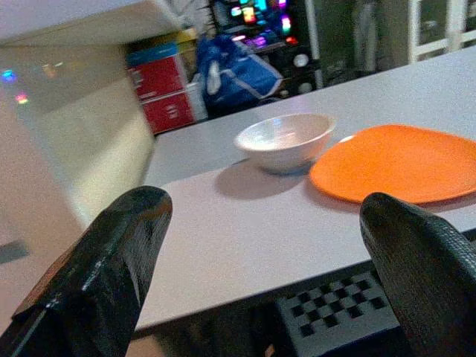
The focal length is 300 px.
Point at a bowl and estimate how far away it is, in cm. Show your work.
Location: (288, 149)
Opposite edges: (246, 153), (330, 133)
Span in the image = √((330 - 246)² + (153 - 133)²) = 86 px
Actual span ≈ 12.4 cm
Depth = focal length · actual span / span in the image = 300 · 12.4 / 86 = 43.3 cm
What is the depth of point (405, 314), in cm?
7.9
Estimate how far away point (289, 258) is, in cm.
31.4
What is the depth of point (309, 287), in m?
0.286
